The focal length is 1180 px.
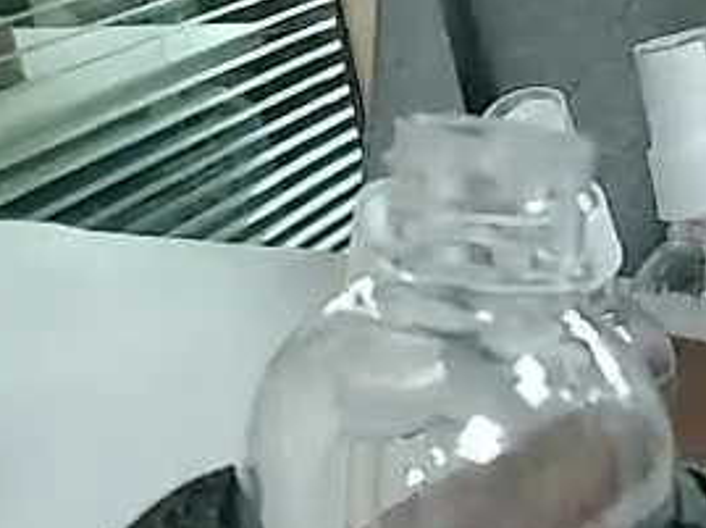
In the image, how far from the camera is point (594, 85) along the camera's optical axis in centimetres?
47.2

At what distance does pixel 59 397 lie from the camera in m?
0.52

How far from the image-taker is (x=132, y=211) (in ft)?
3.06

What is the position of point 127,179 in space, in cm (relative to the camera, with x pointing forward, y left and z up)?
(93.1, 16.8, 6.2)

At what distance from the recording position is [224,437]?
1.523ft

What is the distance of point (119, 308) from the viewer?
613mm

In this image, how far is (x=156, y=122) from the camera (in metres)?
0.95

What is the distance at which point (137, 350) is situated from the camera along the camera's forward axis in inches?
21.99

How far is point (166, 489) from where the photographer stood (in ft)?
1.42

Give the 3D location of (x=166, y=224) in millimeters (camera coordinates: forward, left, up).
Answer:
(960, 144, 30)

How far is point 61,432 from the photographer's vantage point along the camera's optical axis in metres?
0.49
